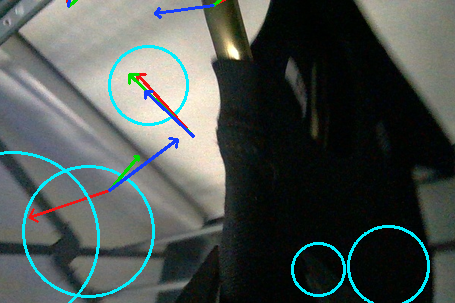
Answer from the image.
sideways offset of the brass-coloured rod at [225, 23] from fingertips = Left by 0.008 metres
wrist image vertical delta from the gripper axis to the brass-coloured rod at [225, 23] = Up by 0.067 metres
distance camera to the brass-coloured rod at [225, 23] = 0.097 metres
